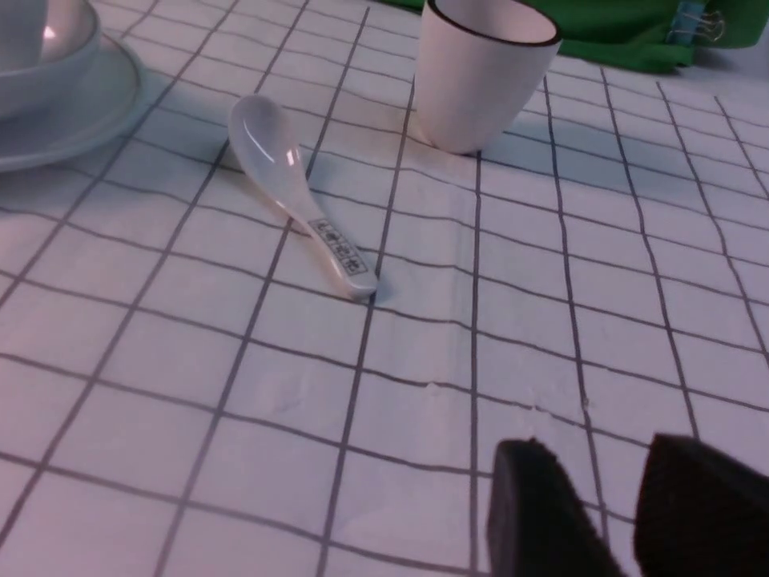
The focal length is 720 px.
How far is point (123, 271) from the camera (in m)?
0.320
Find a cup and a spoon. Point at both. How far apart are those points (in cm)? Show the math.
Cup: at (490, 38), depth ≈ 37.9 cm
Spoon: at (263, 141), depth ≈ 38.3 cm
Difference across the image ≈ 13.0 cm
Depth difference = 38.3 - 37.9 = 0.4 cm
Total distance = √(difference across the image² + depth difference²) = √(13.0² + 0.4²) = 13.0 cm
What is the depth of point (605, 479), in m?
0.285
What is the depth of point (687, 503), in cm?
10.1
